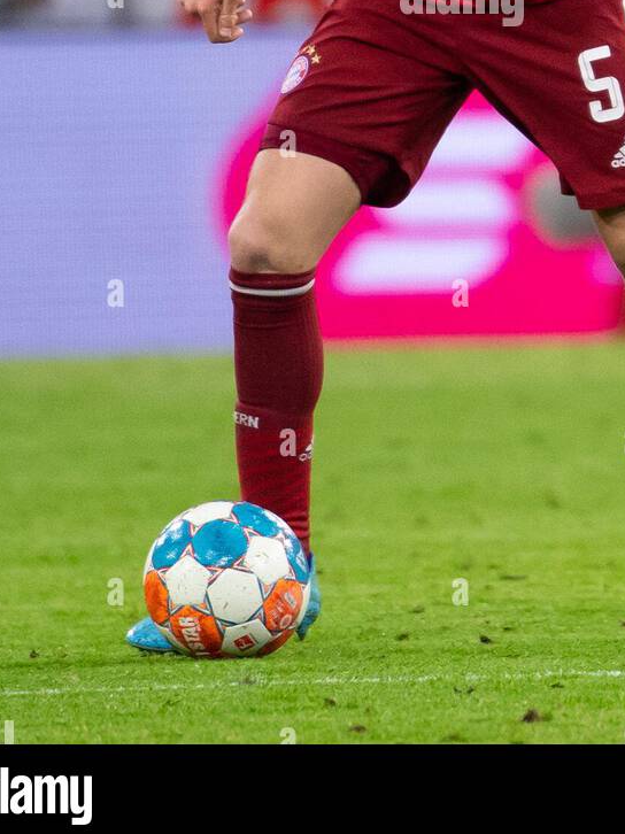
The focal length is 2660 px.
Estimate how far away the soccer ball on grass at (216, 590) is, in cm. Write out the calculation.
Opposite edges: (142, 581), (311, 581)
Physical size: about 29.5 cm
Apparent size = 311 - 142 = 169 px
Distance = focal length * physical size / apparent size = 2660 * 29.5 / 169 = 464.3 cm
